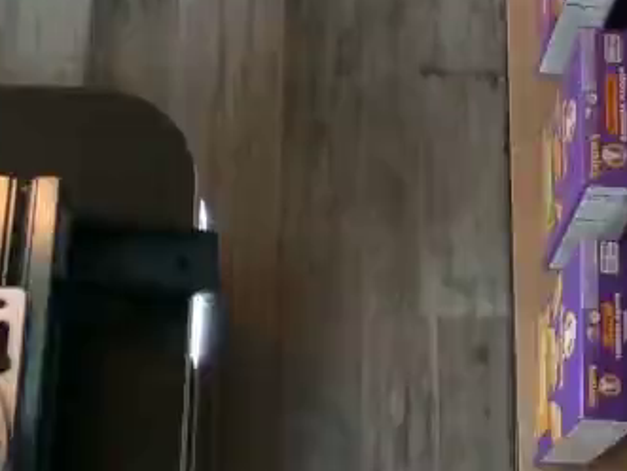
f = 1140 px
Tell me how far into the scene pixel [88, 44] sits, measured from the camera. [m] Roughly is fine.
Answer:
1.17
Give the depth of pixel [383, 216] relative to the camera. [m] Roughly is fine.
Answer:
1.08
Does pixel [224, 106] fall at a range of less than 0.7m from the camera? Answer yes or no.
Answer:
no
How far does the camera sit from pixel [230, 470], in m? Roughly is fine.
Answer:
1.01
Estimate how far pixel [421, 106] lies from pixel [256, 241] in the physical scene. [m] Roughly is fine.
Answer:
0.21
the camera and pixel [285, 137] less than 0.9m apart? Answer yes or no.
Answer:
no
